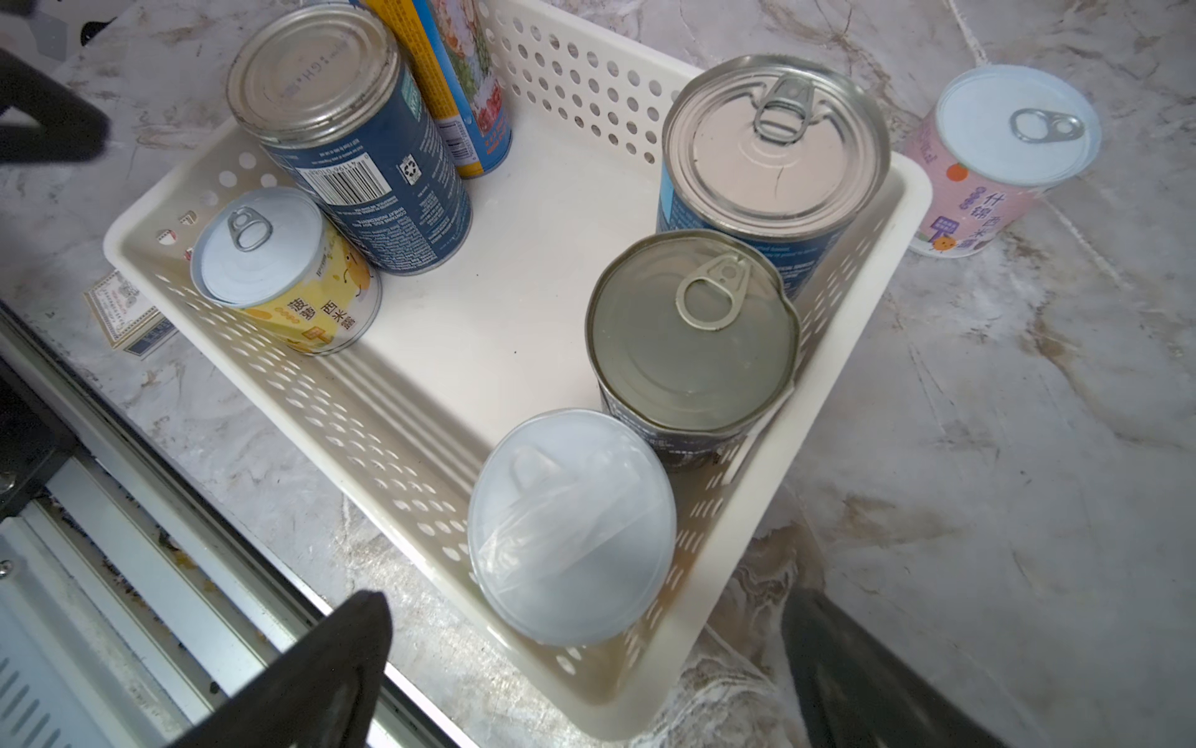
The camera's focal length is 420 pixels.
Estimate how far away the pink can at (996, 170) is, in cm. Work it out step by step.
True size ≈ 7.2 cm
Edge pixels: (939, 98), (1027, 210)
Size in pixels = √((1027 - 939)² + (210 - 98)²) = 142 px
Depth = focal length × true size / size in pixels = 420 × 7.2 / 142 = 21.3 cm
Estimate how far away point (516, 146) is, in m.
0.319
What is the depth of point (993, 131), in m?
0.219
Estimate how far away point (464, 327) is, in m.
0.276
